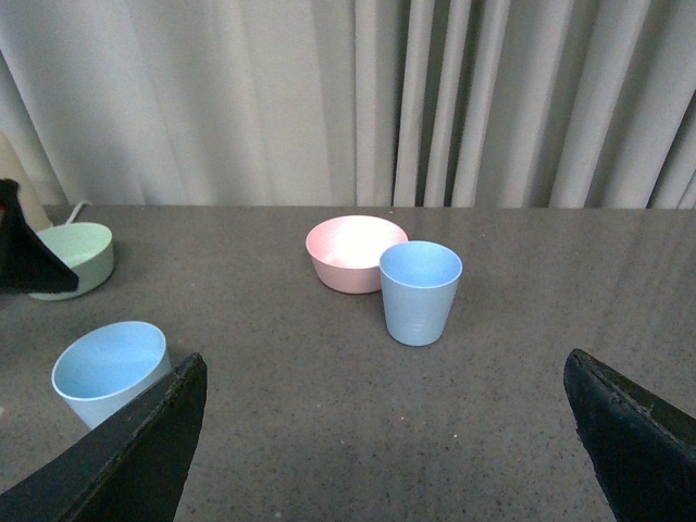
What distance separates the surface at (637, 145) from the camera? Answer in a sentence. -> The surface at (637, 145) lies at roughly 60.8 cm from the camera.
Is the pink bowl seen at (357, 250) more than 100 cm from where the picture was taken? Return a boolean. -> False
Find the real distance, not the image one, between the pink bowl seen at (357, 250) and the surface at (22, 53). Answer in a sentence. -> The distance separating the pink bowl seen at (357, 250) and the surface at (22, 53) is roughly 53.3 cm.
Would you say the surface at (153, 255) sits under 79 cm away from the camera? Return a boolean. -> True
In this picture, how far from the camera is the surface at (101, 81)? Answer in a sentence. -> In camera coordinates, the surface at (101, 81) has a depth of 60.8 cm.
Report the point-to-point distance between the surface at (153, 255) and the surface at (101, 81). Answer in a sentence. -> In the real scene, the surface at (153, 255) and the surface at (101, 81) are separated by 26.7 cm, point to point.
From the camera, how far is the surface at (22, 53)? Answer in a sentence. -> Seen from the camera, the surface at (22, 53) lies at a depth of 58.9 cm.
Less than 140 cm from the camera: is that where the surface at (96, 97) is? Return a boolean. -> True
